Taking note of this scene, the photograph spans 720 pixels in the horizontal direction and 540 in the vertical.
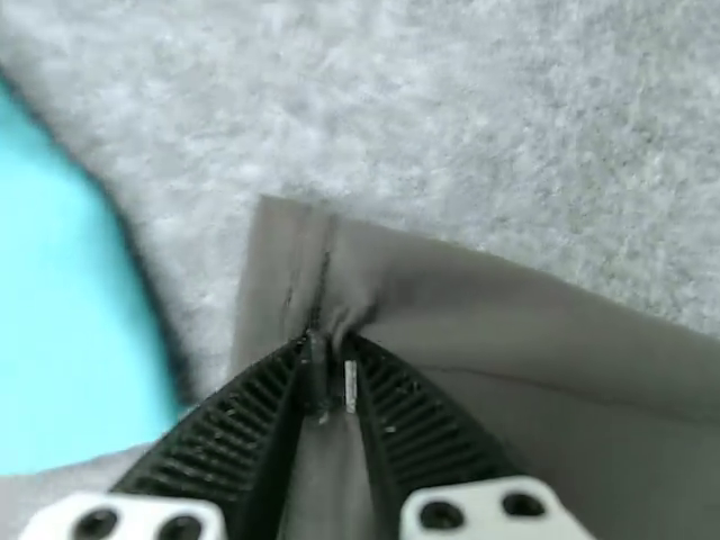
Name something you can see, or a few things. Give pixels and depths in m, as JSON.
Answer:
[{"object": "turquoise shirt", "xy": [56, 316], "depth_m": 0.123}, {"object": "olive shirt", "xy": [506, 339], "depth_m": 0.132}]

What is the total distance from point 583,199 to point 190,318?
106 mm

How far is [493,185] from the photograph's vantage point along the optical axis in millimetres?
131

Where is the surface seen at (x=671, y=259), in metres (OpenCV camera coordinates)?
(0.085, -0.001, 0.134)

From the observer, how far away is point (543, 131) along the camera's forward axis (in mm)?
130

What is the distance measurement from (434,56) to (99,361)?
0.365ft

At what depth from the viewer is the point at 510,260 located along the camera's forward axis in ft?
0.432

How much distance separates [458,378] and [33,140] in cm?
12.1

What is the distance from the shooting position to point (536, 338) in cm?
13.2

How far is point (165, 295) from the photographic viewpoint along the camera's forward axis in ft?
0.435

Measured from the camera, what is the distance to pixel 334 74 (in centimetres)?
12.8

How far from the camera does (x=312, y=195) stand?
0.428ft

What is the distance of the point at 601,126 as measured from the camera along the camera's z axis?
0.426 ft

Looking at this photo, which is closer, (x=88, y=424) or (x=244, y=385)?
(x=244, y=385)

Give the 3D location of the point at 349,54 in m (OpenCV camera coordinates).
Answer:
(0.001, -0.052, 0.128)

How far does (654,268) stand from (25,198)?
157 millimetres

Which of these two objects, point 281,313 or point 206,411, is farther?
point 281,313
